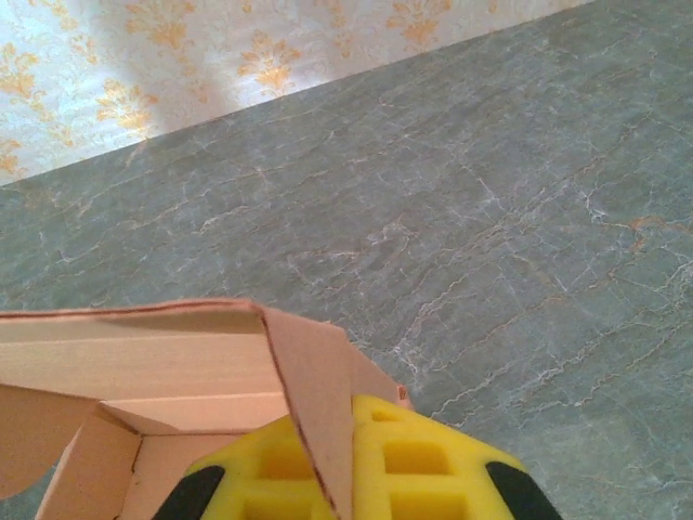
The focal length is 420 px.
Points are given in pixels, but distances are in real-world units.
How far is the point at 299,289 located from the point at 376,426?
0.19 metres

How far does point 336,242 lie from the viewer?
0.28m

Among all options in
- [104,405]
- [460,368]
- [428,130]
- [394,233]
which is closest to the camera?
[104,405]

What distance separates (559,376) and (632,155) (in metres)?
0.17

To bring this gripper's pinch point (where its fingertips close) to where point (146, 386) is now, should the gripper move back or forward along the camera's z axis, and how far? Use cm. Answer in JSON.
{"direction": "forward", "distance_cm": 5.1}

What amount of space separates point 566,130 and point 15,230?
467 millimetres

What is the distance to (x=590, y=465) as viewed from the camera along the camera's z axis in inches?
6.79

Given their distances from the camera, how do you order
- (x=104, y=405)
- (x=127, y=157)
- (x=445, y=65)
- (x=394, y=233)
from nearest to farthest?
(x=104, y=405)
(x=394, y=233)
(x=445, y=65)
(x=127, y=157)

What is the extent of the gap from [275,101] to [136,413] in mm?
320

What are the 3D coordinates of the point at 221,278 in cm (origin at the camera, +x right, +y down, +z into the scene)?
(-8.7, 1.5, 28.4)

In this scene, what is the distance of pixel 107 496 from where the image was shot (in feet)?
0.61

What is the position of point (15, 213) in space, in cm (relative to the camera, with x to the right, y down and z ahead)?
(-31.6, -4.0, 39.5)

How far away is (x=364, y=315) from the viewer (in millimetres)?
241

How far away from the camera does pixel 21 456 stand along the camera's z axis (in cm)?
14.8

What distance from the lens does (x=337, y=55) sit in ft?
1.31

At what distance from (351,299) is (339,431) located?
18.1 centimetres

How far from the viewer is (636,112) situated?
294mm

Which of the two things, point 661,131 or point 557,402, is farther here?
point 661,131

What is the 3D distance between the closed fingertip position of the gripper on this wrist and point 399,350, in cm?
13.3

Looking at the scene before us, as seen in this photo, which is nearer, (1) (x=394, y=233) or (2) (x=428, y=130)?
(1) (x=394, y=233)

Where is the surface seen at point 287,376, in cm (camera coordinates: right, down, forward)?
(-0.9, 1.8, 6.3)

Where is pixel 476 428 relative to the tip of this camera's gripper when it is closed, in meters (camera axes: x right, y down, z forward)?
(0.057, 0.043, 0.098)

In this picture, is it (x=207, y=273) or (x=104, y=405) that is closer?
(x=104, y=405)

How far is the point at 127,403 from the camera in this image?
0.577ft

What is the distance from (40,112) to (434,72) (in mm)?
367

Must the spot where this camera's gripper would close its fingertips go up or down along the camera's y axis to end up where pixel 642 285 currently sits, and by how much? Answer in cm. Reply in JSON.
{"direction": "up", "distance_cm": 2.0}

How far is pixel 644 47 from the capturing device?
0.34 metres
